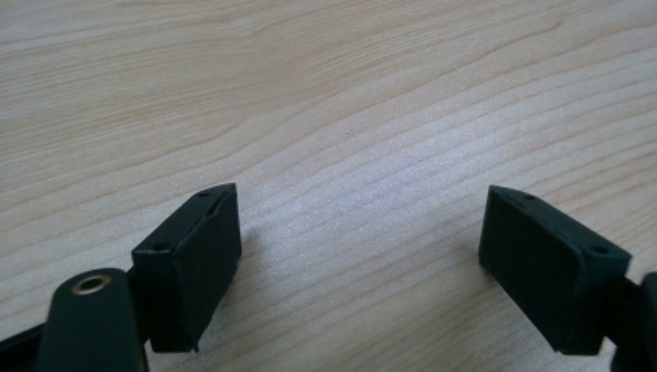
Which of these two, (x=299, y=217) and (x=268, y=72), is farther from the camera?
(x=268, y=72)

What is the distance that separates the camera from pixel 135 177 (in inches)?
4.59

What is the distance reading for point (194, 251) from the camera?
0.222 feet

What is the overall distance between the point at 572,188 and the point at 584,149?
1.9 cm

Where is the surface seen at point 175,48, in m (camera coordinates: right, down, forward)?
(-0.068, -0.061, 0.149)

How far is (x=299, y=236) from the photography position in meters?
0.11

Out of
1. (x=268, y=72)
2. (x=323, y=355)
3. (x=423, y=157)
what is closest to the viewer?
(x=323, y=355)

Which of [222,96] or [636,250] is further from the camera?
[222,96]

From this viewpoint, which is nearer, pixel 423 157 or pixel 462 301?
pixel 462 301

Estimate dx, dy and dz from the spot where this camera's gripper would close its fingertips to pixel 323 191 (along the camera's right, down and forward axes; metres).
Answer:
(-0.011, -0.006, 0.001)

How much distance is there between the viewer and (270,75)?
0.14m

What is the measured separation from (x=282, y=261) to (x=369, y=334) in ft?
0.11

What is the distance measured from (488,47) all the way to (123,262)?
166 millimetres

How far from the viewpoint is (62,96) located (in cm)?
13.5

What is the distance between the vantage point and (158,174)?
0.385ft

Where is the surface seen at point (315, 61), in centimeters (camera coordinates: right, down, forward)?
(-0.6, -5.4, 14.5)

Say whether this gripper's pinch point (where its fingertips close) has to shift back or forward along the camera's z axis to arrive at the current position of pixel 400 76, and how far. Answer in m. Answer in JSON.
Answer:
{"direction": "forward", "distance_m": 0.027}

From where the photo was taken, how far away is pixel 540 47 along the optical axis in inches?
5.92

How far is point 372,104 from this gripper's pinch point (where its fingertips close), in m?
0.04

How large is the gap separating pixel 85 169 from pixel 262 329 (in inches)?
3.36

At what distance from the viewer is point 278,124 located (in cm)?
12.8

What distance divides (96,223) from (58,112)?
57mm

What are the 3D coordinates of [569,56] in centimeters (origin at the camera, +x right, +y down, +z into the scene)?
(10.6, -5.7, 14.7)

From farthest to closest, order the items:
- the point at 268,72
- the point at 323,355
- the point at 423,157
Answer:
1. the point at 268,72
2. the point at 423,157
3. the point at 323,355

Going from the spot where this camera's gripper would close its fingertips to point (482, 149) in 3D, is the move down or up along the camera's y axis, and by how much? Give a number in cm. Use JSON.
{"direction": "up", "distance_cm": 2.1}

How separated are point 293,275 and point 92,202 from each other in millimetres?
73

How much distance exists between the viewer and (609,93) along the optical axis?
0.448ft
